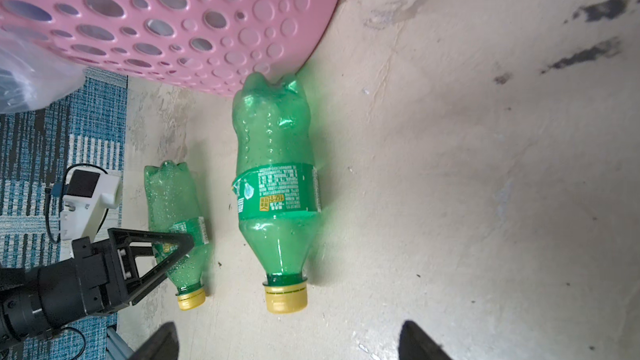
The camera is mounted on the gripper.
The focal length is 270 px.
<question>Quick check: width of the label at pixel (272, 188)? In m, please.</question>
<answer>0.031 metres.</answer>
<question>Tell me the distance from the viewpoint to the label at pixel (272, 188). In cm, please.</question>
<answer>17.7 centimetres.</answer>
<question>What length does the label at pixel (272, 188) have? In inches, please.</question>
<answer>2.3 inches.</answer>
